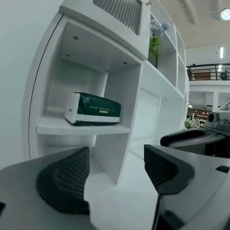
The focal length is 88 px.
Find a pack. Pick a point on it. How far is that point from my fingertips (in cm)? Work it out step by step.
Where the fingertips would meet: pixel (120, 145), depth ≈ 11.0 cm
Pack: pixel (92, 109), depth ≈ 22.6 cm
Forward = object depth - fingertip depth = 22.6 - 11.0 = 11.6 cm
Right of the fingertips ≈ -6.4 cm
Down from the fingertips ≈ -4.2 cm
Distance = sqrt(forward^2 + right^2 + down^2) = sqrt(11.6^2 + (-6.4)^2 + (-4.2)^2) = 13.9 cm
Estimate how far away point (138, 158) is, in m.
0.547
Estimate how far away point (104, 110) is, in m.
0.256
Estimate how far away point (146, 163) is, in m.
0.079
